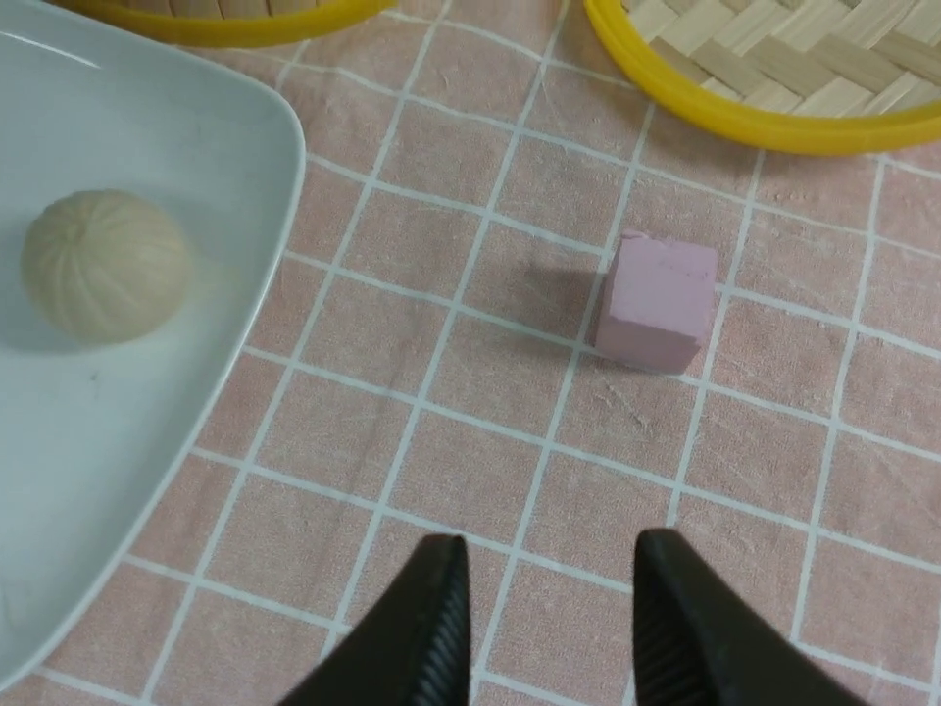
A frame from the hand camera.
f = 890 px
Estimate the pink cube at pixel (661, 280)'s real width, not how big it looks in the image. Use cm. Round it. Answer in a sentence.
The pink cube at pixel (661, 280) is roughly 4 centimetres across.

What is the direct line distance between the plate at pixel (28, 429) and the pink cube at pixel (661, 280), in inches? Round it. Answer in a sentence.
From the plate at pixel (28, 429) to the pink cube at pixel (661, 280) it is 9 inches.

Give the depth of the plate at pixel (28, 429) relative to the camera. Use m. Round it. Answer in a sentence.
The distance between the lens and the plate at pixel (28, 429) is 0.30 metres.

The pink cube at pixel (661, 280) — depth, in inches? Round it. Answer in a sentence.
The distance from the camera to the pink cube at pixel (661, 280) is 12 inches.

